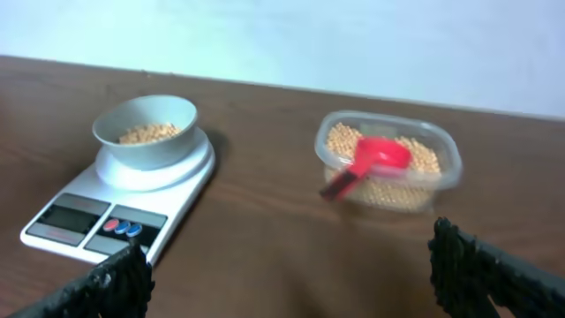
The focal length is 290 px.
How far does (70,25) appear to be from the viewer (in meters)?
0.66

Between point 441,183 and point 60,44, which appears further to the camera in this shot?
point 60,44

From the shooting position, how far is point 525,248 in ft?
1.02

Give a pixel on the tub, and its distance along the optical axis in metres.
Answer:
[446,163], 0.327 metres

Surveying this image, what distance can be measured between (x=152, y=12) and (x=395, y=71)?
514 millimetres

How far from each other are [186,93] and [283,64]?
8.28 inches

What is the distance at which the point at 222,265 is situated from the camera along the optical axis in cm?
29.0

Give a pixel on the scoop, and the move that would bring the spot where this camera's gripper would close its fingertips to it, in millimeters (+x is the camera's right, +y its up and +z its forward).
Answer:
(371, 163), offset (95, 28, 202)

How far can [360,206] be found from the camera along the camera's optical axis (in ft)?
1.17

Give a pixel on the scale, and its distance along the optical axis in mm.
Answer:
(97,220), 309 mm

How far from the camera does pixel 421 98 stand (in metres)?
0.57

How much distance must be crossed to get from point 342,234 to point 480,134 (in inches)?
13.59

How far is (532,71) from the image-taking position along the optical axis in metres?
0.50

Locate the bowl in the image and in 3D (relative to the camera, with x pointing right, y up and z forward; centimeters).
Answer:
[145,132], at (-18.0, 3.3, 38.2)

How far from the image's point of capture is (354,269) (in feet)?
0.95

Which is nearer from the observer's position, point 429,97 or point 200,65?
point 429,97

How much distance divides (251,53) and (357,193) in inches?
15.64

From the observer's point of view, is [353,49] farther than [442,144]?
Yes

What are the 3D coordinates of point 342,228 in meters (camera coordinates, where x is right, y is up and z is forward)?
(0.072, -0.081, 0.330)

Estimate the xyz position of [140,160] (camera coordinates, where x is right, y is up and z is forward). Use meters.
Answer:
(-0.157, -0.003, 0.323)

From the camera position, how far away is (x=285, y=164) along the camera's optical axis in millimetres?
418
